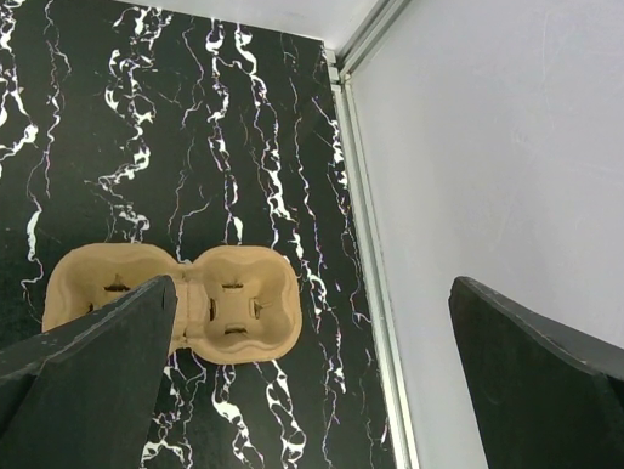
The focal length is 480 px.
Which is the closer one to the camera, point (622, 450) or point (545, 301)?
point (622, 450)

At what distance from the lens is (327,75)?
653 millimetres

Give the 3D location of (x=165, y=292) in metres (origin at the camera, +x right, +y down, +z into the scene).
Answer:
(-0.043, 0.017, 0.141)

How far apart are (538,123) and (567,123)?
0.094ft

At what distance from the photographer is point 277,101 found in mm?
604

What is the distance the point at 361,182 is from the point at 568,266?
0.944 ft

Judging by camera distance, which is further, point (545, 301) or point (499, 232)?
point (499, 232)

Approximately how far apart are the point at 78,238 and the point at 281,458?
29.1 cm

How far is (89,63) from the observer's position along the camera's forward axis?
0.516 meters

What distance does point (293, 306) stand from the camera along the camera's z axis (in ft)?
1.497

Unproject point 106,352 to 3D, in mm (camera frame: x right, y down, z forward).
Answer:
(-44, 25, 101)

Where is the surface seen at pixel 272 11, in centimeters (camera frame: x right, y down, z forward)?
(-5.1, -28.8, 60.8)

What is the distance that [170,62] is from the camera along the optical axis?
558mm

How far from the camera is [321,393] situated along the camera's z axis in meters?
0.509

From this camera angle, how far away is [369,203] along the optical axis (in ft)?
2.019

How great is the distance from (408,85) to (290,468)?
0.451 meters

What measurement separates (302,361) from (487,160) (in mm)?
282

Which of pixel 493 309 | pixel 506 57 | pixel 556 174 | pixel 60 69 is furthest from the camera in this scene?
pixel 60 69

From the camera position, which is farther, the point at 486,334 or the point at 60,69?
the point at 60,69

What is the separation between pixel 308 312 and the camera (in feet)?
1.745

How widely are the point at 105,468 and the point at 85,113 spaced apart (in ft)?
1.560

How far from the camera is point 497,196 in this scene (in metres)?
0.460

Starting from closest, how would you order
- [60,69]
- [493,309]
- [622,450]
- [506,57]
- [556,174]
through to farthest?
[622,450] → [493,309] → [556,174] → [506,57] → [60,69]
